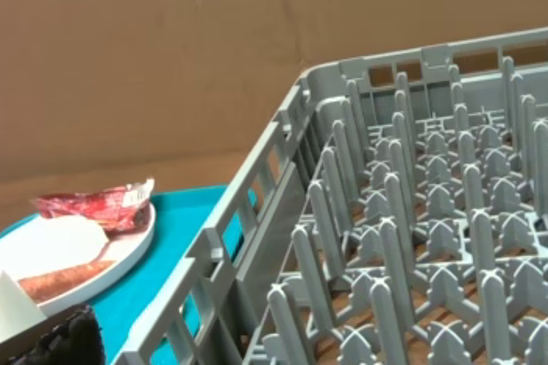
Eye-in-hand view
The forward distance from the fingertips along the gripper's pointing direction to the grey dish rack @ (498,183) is 0.298 m.
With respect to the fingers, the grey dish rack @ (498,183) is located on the right.
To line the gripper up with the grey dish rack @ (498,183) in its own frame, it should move 0.129 m right and 0.128 m down.
